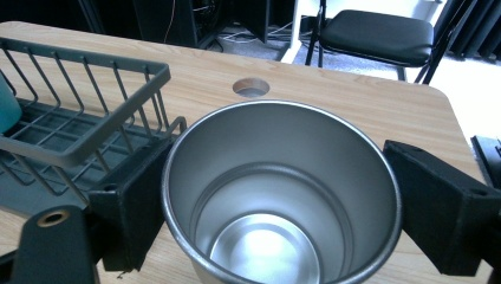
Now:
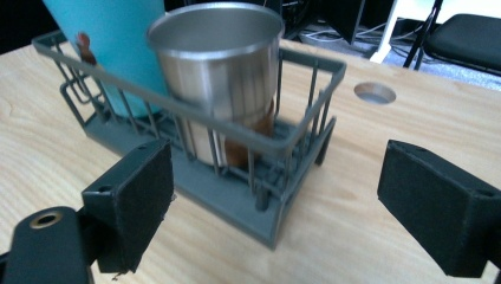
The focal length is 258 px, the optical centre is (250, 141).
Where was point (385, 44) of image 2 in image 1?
[296, 40]
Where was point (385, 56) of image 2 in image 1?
[297, 51]
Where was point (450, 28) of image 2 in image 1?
[337, 23]
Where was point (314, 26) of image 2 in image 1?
[231, 28]
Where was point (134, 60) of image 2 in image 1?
out of view
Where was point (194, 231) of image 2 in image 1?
hidden
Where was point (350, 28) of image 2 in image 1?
[261, 28]
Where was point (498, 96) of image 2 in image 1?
[350, 78]
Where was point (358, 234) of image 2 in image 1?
hidden
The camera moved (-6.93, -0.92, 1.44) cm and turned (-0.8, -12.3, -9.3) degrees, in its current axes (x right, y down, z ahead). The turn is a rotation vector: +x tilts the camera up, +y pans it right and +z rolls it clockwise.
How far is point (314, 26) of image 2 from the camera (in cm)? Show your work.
Match in image 1: (231, 28)
Lens distortion: small
Corrected for the turn = (231, 28) rotated by (0.8, 12.3, 9.3) degrees = (306, 25)
Parallax in x = 306 − 314 = -8 px, too small to triangulate
Estimated depth ≈ 202.6 cm
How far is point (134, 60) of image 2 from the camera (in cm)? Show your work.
Match in image 1: out of view, so can't triangulate
Estimated depth ≈ 18.4 cm
